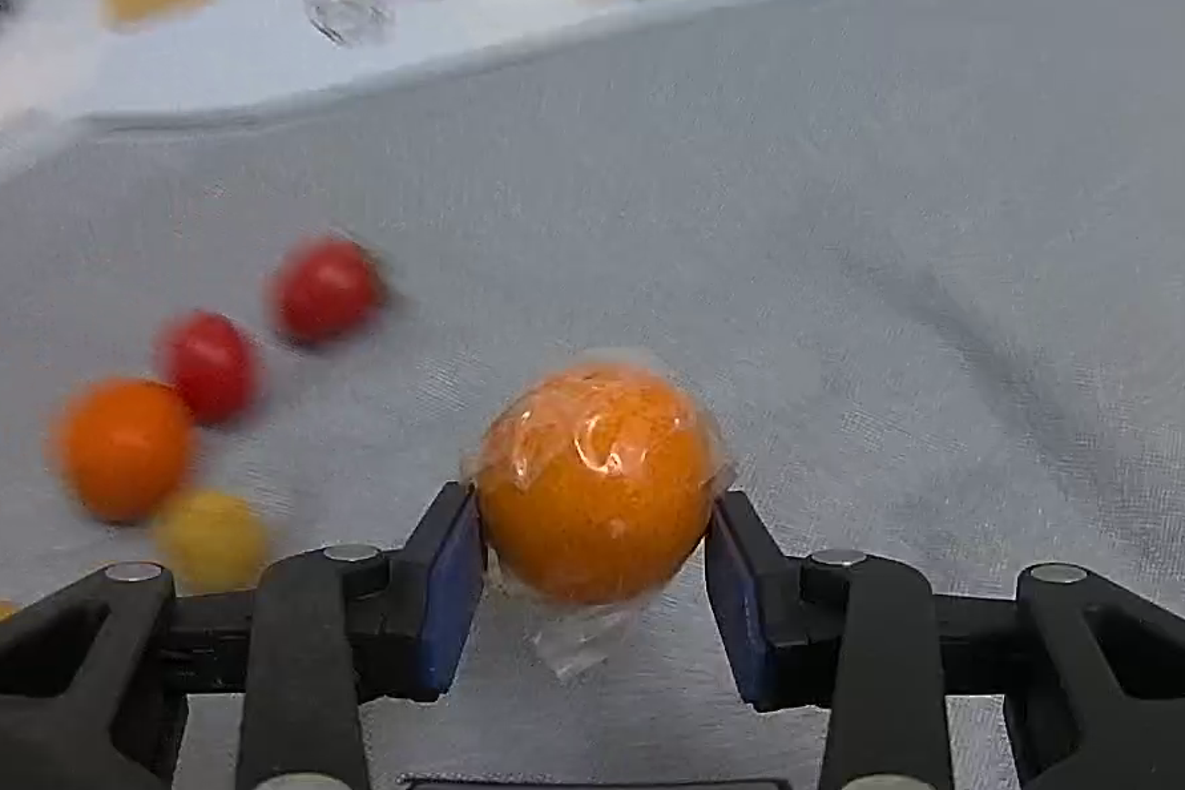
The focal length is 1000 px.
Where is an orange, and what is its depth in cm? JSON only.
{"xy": [596, 472], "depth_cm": 12.3}
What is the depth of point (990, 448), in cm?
22.7
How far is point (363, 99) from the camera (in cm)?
38.1
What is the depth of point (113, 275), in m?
0.310
